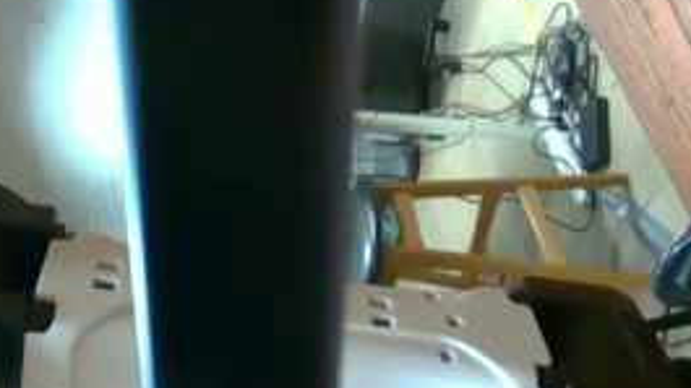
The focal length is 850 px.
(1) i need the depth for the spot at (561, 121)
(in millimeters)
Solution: 2695 mm.
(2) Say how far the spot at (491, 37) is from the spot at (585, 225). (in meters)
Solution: 1.101 m.
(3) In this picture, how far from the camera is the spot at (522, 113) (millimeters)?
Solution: 2941 mm.
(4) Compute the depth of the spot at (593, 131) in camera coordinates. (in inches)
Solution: 98.2 in.
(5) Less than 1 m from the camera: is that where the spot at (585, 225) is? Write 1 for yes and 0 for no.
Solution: 0
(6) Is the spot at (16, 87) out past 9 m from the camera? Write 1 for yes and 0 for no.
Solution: 0
